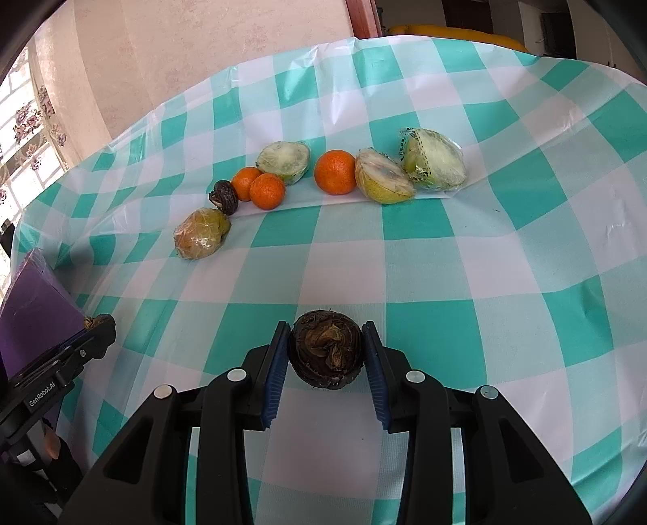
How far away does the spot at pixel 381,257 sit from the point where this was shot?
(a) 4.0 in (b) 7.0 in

(b)

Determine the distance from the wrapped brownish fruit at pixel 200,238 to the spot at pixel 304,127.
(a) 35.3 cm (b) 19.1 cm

(b)

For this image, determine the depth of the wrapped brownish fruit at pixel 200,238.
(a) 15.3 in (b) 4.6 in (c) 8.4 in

(c)

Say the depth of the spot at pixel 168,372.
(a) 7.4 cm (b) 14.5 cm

(b)

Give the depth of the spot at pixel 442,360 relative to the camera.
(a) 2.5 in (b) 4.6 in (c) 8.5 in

(b)

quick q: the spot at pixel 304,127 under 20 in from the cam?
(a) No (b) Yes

(b)

